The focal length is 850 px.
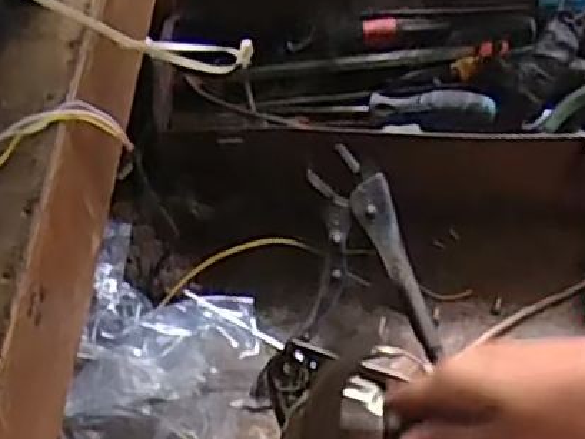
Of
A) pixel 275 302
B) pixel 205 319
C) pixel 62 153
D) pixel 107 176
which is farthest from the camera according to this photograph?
pixel 275 302

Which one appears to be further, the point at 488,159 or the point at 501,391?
the point at 488,159

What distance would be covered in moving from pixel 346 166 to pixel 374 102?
0.10 m

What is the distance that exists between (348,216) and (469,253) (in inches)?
6.01

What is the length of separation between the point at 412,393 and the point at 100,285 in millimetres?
367

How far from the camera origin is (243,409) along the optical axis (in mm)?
725

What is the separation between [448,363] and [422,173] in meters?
0.38

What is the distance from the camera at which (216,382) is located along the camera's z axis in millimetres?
742

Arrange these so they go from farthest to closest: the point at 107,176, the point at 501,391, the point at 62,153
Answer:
the point at 107,176 > the point at 62,153 > the point at 501,391

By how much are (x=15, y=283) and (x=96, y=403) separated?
284mm

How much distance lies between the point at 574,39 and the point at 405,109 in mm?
165

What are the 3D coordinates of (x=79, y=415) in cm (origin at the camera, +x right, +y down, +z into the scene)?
(-17.0, 15.7, 68.3)

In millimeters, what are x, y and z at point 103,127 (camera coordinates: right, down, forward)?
(-114, -55, 519)

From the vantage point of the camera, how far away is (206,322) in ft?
2.25

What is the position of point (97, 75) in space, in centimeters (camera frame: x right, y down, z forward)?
(-13.9, -10.4, 61.5)

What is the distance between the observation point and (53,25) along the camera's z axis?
0.52m

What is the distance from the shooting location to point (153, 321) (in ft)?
2.30

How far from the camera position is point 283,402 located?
64.9cm

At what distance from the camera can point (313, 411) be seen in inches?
16.09

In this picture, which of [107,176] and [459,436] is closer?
[459,436]

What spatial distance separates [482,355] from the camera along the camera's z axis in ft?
1.30

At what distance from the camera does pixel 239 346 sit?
0.68m

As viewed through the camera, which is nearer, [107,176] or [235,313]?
[107,176]
